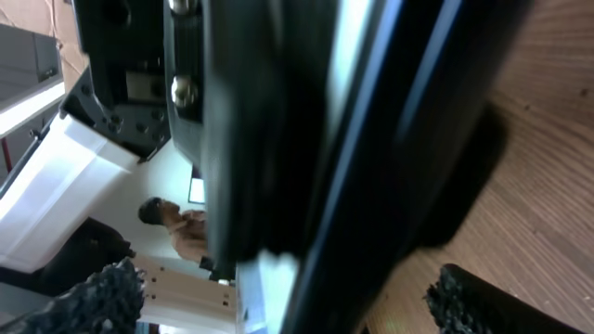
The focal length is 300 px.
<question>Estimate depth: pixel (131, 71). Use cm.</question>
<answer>approx. 9.6 centimeters</answer>
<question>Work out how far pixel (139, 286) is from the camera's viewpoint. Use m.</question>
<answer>approx. 0.093 meters</answer>
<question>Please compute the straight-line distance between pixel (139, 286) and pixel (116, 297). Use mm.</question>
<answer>approx. 16 millimeters</answer>
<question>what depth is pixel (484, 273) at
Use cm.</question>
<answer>approx. 27.8 centimeters</answer>
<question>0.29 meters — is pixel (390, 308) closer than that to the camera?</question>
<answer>no</answer>
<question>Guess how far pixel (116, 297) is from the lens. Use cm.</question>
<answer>approx. 7.8 centimeters</answer>
